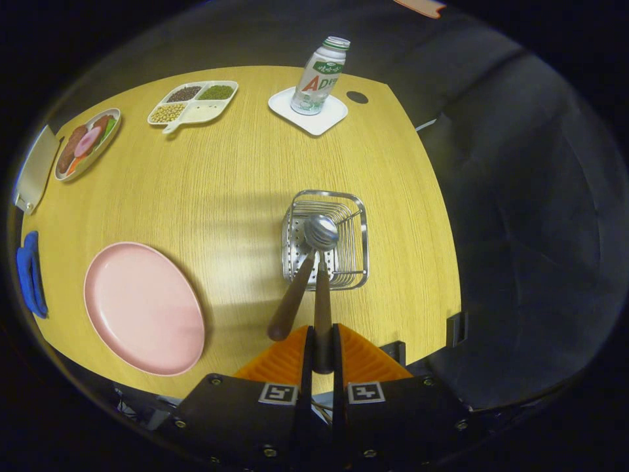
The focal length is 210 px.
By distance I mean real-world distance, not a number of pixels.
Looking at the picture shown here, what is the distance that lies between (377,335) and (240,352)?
203 mm

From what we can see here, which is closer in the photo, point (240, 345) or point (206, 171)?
point (240, 345)

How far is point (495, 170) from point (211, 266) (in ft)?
2.44

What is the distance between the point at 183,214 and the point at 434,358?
4.553ft

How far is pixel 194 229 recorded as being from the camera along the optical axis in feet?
0.84

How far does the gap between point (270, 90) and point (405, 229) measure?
0.43 metres

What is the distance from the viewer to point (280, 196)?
0.30 meters

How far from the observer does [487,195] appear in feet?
1.65

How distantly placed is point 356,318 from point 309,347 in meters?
0.20

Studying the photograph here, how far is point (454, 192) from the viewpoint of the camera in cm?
61.9

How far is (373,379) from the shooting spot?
70 millimetres

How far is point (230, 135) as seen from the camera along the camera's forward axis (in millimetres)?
304

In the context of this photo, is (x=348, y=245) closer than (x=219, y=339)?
No

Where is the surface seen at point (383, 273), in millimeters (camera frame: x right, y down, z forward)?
(107, 65, 316)

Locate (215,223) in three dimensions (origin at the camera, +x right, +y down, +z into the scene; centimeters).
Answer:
(-13.1, -1.9, 26.6)

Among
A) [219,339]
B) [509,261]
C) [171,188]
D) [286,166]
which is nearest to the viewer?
[219,339]

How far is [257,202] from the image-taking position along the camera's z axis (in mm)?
290

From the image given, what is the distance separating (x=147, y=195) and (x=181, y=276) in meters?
0.16

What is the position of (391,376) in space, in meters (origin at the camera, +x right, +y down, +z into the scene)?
(0.033, 0.071, 0.071)

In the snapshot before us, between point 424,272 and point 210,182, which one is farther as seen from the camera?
point 424,272

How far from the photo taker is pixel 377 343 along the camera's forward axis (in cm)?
28.2

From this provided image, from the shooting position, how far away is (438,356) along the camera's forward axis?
0.89 m

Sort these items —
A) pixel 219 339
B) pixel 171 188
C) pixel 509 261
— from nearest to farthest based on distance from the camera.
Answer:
1. pixel 219 339
2. pixel 171 188
3. pixel 509 261
